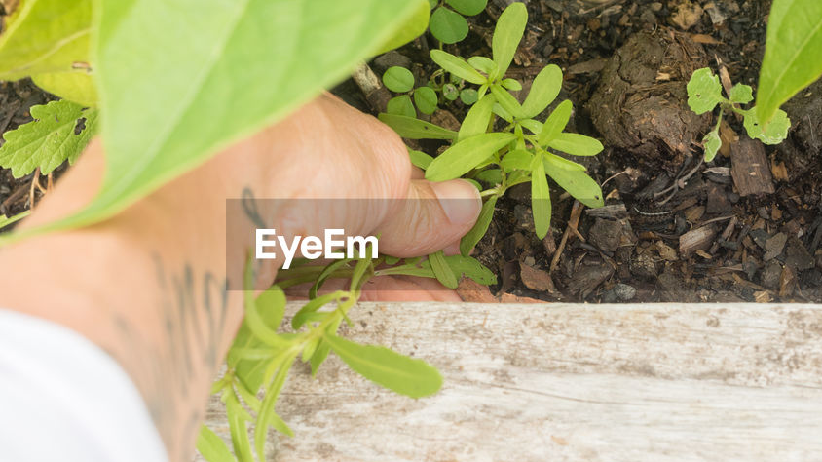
Operator: The small seedling at <509, 135>: how wide? No need to be exact.
Robot: 0.05 m.
Operator: Width across the clump of dirt at <649, 97>, please. No need to be exact.
Robot: 0.04 m.
Operator: The clump of dirt at <649, 97> — depth? No need to be exact.
Robot: 0.31 m.
